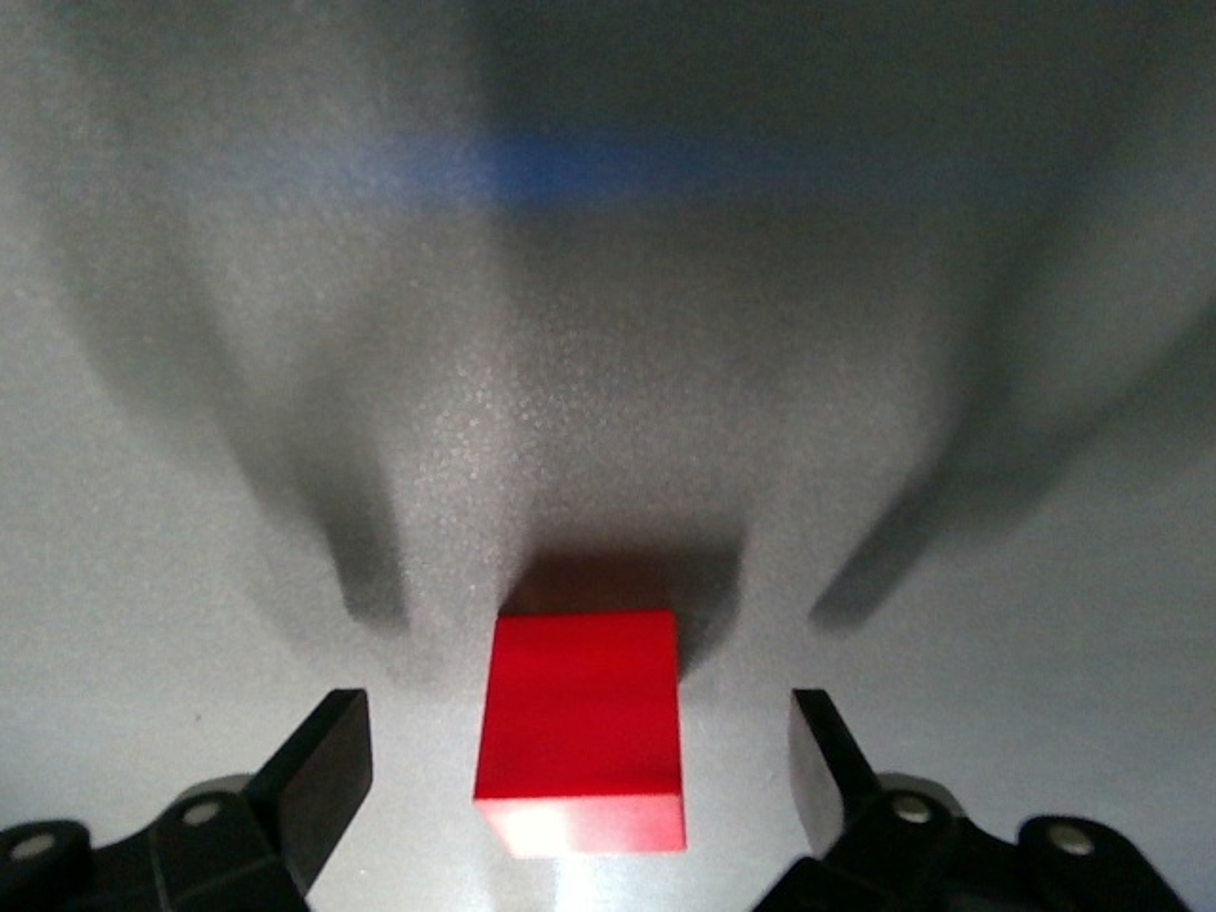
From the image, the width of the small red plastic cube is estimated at 3.5 centimetres.
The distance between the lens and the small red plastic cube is 12.6 centimetres.
